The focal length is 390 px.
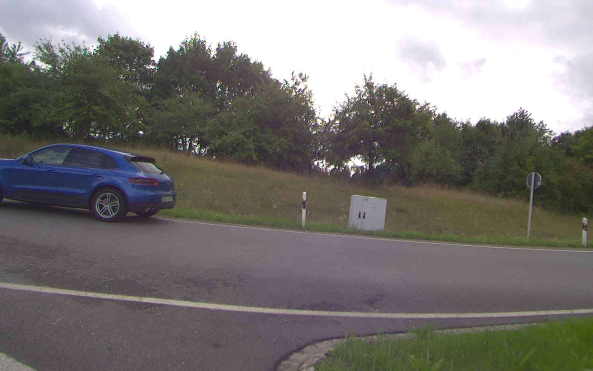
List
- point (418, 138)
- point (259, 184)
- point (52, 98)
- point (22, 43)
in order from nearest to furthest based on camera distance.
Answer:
1. point (259, 184)
2. point (418, 138)
3. point (52, 98)
4. point (22, 43)

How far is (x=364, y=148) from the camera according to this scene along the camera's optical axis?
21541mm

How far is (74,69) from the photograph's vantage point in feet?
86.3

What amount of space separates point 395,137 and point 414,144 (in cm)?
124

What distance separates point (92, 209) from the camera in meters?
9.04

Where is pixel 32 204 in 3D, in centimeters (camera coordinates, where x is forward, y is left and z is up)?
(1072, 672, -47)

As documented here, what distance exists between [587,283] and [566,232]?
1674 cm

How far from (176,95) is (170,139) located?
3.91 m

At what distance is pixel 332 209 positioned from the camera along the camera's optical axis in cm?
1701

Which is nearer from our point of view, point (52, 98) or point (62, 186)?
point (62, 186)

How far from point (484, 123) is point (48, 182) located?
46100 mm

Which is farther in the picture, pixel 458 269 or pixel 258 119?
pixel 258 119

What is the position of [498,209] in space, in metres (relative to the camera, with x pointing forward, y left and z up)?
(21.70, -11.54, -1.35)

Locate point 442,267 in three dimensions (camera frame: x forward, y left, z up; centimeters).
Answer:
(776, -294, -159)

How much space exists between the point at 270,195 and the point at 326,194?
2747 mm

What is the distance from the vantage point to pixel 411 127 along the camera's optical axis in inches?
821

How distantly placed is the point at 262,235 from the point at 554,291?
240 inches

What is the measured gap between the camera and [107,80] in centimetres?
2688

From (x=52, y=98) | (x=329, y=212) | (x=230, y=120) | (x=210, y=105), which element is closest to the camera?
(x=329, y=212)

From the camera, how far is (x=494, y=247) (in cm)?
1160

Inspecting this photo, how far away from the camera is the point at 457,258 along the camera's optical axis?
9.01 m

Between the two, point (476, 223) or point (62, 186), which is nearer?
point (62, 186)

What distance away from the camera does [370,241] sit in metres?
10.3
